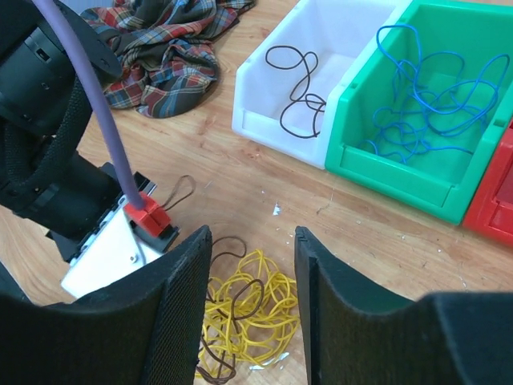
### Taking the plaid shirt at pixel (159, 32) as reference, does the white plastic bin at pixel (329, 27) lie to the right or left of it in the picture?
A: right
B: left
A

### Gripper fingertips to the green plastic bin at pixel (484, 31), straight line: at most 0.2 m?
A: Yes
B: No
B

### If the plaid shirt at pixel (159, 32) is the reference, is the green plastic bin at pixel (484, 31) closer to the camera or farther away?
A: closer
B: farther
A

